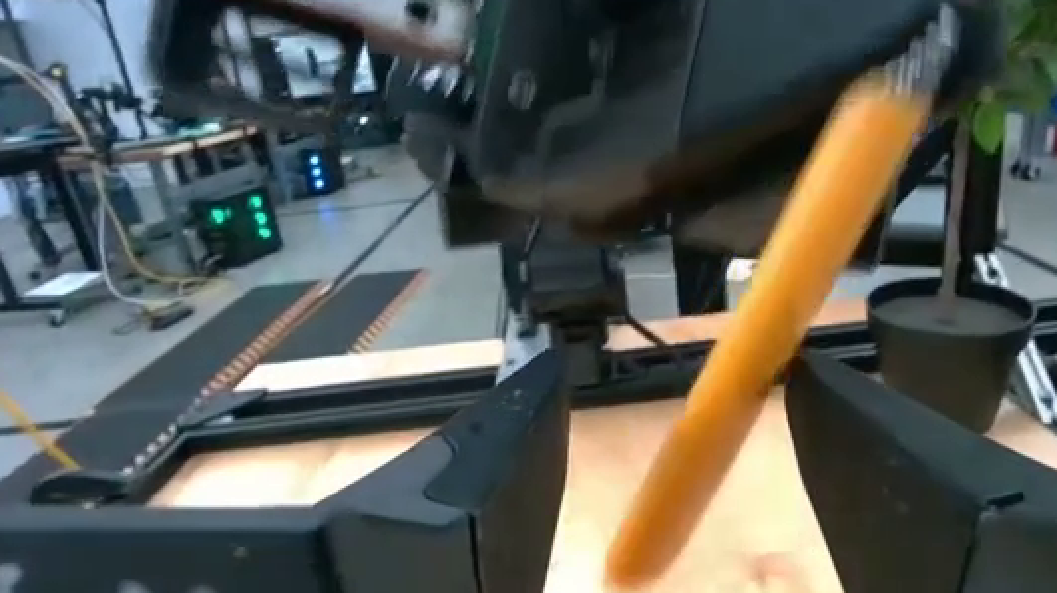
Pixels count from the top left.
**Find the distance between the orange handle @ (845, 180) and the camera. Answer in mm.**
Roughly 85 mm.

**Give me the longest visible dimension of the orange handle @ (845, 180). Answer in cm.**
Approximately 8.5 cm.

